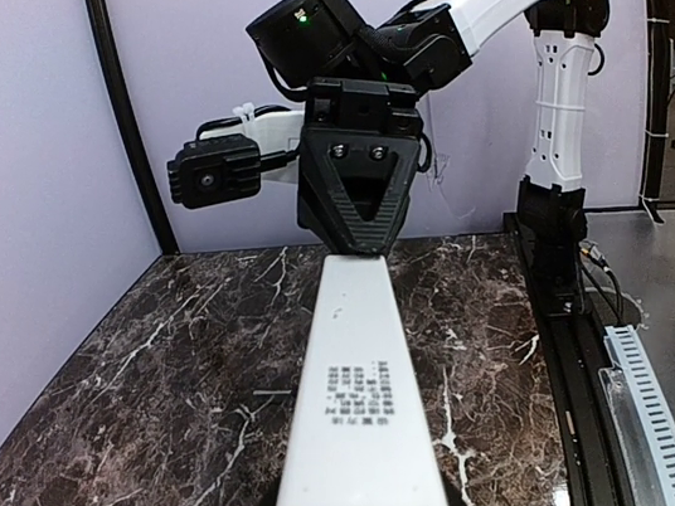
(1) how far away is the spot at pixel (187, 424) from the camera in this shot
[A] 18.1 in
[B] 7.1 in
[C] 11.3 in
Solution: [A] 18.1 in
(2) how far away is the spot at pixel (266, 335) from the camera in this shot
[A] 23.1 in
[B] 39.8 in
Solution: [A] 23.1 in
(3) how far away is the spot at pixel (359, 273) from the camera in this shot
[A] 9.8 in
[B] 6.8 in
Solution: [B] 6.8 in
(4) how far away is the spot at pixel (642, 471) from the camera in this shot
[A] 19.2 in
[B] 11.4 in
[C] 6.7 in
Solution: [B] 11.4 in
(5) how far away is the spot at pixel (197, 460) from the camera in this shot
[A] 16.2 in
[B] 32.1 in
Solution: [A] 16.2 in
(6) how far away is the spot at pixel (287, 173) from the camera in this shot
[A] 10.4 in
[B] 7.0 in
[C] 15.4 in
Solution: [A] 10.4 in
